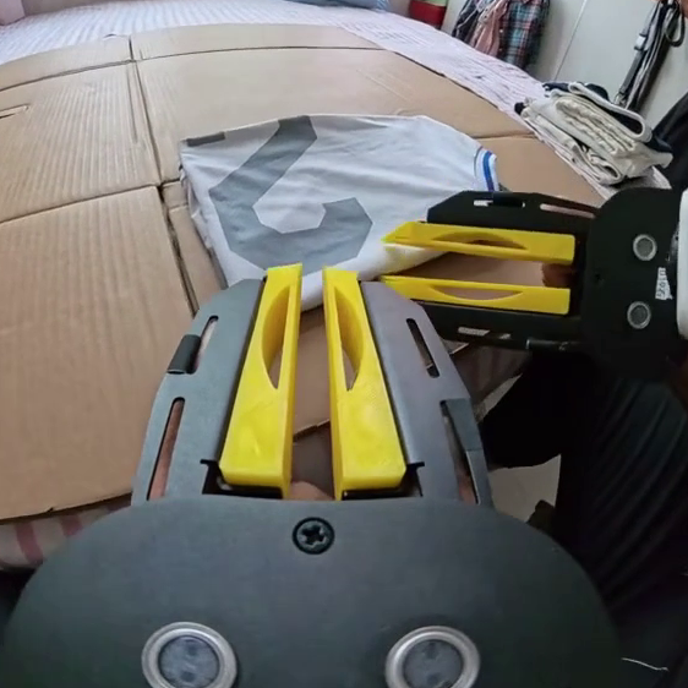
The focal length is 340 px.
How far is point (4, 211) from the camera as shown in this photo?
0.254m

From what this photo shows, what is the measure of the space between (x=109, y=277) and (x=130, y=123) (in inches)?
12.81

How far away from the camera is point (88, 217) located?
0.281 metres

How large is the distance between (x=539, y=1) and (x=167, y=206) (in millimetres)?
2650

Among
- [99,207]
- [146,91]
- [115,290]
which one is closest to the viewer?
[115,290]

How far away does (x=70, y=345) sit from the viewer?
0.221m

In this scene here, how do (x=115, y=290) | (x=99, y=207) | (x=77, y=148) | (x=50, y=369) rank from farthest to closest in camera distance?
(x=77, y=148) > (x=99, y=207) > (x=115, y=290) > (x=50, y=369)

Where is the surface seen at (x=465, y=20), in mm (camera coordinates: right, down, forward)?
(993, -2257, 1688)

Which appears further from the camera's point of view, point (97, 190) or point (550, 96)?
point (550, 96)

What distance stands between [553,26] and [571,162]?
193.8cm

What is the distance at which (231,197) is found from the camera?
12.51 inches

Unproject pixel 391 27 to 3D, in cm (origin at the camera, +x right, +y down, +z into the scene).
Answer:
(28.7, -151.9, 121.4)

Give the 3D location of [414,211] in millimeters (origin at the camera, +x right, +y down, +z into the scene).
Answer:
(82, -146, 365)

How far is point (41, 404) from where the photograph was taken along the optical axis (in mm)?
194

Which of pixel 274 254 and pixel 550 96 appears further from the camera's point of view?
pixel 550 96

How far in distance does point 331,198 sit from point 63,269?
0.947 ft

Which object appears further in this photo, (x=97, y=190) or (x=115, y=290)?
(x=97, y=190)

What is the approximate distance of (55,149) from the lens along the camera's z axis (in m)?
0.322

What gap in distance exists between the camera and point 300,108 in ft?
1.597

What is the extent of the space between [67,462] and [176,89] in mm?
626

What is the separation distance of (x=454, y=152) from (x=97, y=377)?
500 mm

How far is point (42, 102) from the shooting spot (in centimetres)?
38.0

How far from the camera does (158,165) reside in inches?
13.54
